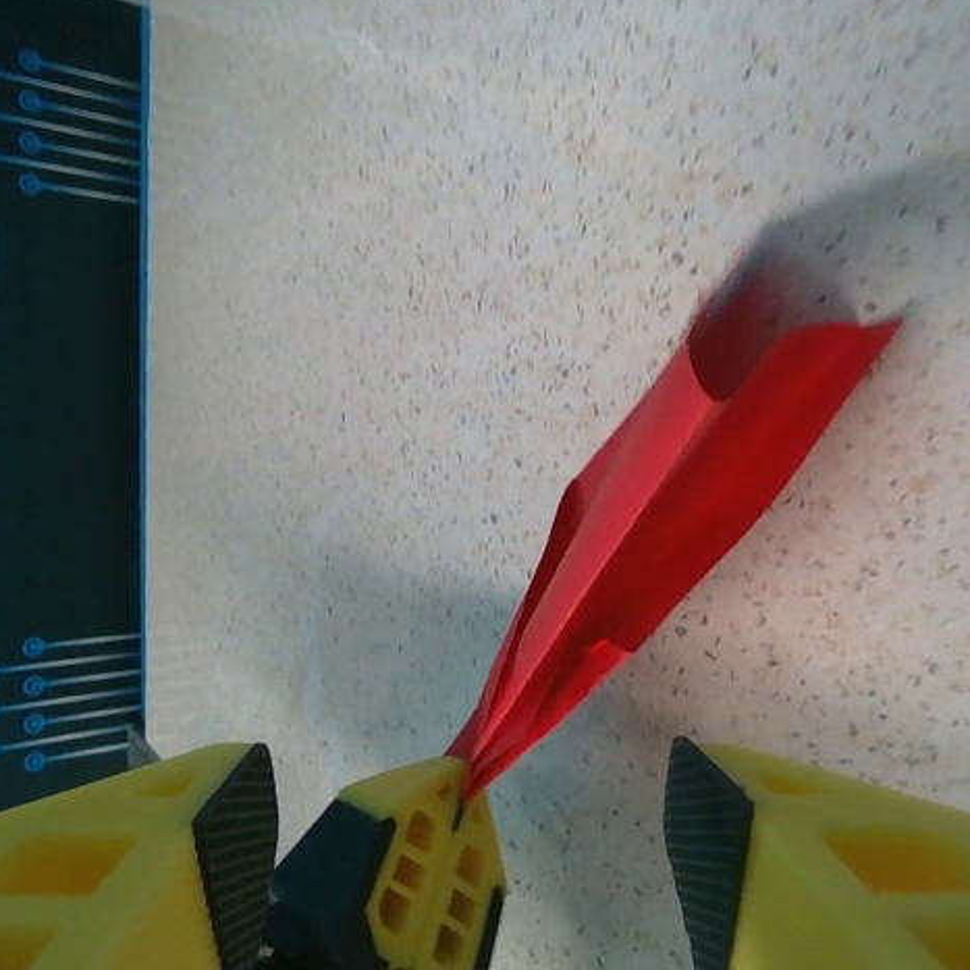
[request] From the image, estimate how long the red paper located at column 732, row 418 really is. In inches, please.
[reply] Around 6.8 in, longest side.
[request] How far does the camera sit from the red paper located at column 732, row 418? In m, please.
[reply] 0.217 m or so.
